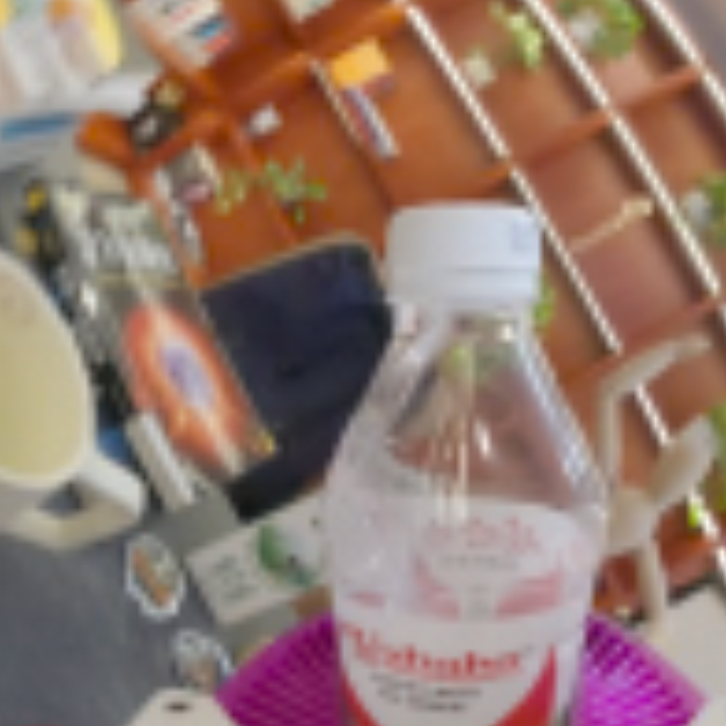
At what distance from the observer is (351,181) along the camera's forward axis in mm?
2501

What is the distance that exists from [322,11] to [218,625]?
244.3 centimetres

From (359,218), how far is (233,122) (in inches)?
26.17

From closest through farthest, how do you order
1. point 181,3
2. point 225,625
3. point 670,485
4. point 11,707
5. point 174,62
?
point 11,707
point 670,485
point 225,625
point 181,3
point 174,62

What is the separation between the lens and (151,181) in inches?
95.79

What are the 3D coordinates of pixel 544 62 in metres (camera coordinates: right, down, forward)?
(0.696, -1.203, 2.324)

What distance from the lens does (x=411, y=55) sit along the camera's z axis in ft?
7.981

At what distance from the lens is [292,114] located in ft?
8.326

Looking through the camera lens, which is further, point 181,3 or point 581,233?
point 581,233

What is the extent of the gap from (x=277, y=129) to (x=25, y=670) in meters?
2.568

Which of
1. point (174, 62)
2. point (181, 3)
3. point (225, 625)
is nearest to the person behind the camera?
point (225, 625)

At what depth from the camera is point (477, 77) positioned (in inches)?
90.59

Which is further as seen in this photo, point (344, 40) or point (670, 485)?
point (344, 40)

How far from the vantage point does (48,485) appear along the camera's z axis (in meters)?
0.170

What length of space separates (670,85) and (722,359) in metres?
1.091

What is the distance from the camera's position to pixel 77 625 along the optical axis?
28.2cm

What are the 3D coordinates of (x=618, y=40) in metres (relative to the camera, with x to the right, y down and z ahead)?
(0.935, -1.230, 2.105)

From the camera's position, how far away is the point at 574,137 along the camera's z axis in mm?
2225

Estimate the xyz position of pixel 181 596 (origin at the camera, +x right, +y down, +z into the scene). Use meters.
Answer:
(-0.115, 0.143, 0.372)

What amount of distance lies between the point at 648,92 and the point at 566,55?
1.126ft

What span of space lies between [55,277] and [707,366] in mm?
2423

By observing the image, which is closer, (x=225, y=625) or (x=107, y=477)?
(x=107, y=477)

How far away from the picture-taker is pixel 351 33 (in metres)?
2.322
